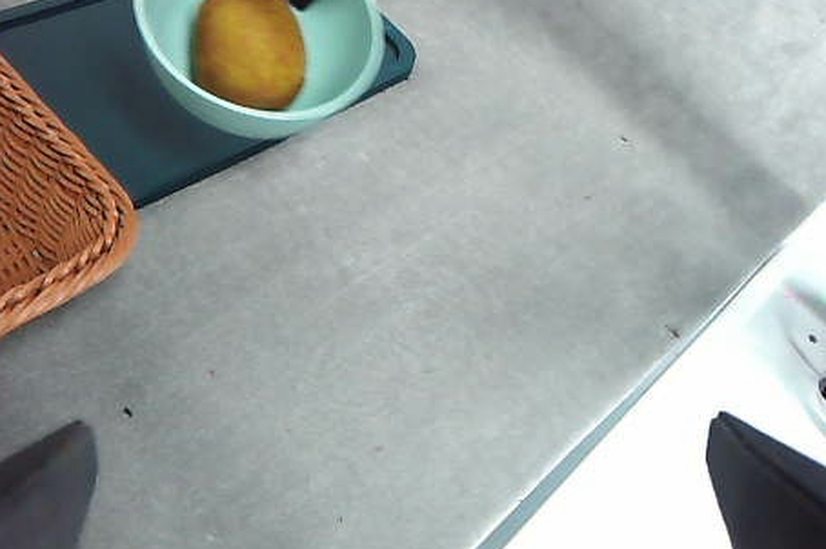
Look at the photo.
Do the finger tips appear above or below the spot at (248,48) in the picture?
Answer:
below
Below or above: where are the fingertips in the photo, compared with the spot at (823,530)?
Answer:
above
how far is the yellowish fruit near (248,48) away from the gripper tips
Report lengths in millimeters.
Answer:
392mm
